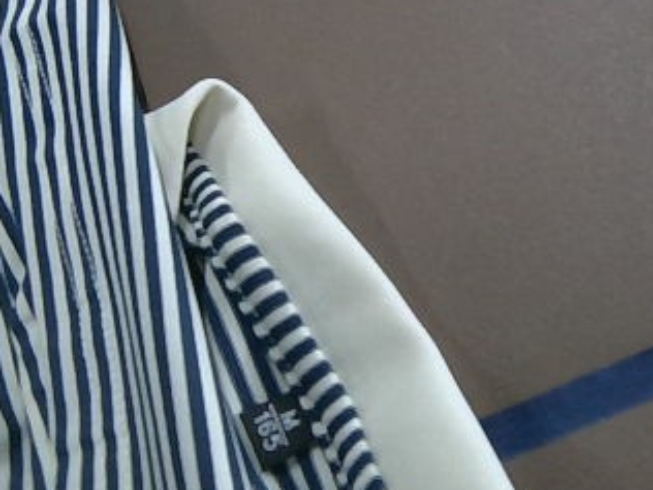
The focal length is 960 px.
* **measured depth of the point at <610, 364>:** 20 cm
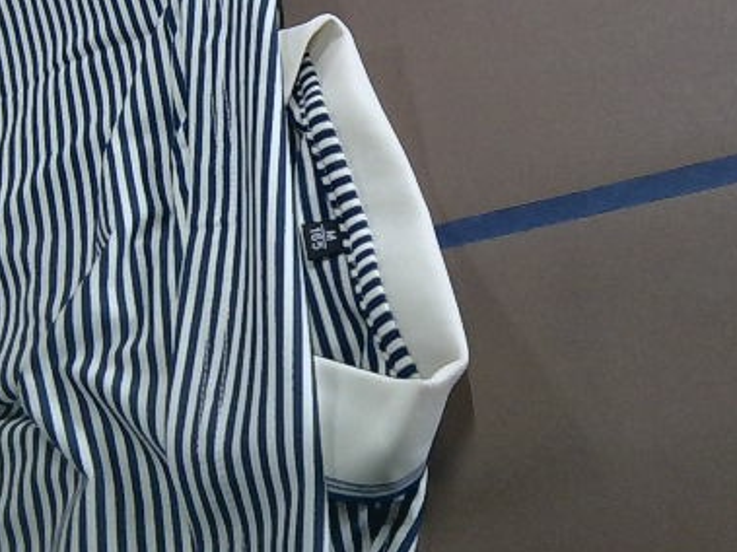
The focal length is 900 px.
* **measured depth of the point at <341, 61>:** 34 cm
